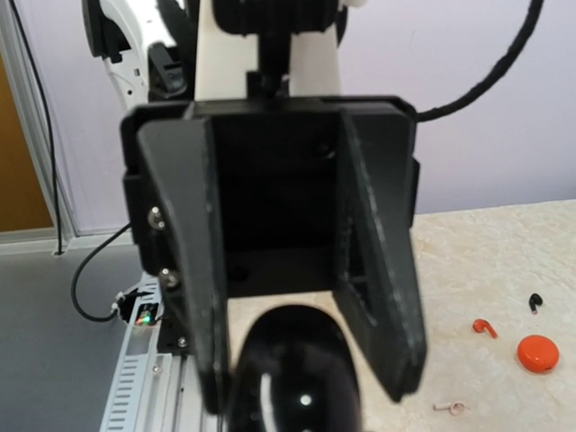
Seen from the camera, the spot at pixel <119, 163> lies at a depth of 74.8 centimeters.
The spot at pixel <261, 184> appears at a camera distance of 14.4 centimeters.
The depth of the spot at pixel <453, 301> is 58.7 centimeters.
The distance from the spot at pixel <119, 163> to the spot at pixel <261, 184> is 66.6 centimeters.
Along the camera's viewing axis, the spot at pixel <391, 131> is 12.7 centimeters out.
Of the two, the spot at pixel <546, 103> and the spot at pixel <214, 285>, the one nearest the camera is the spot at pixel <214, 285>.
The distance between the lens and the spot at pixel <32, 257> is 74.7 centimeters.
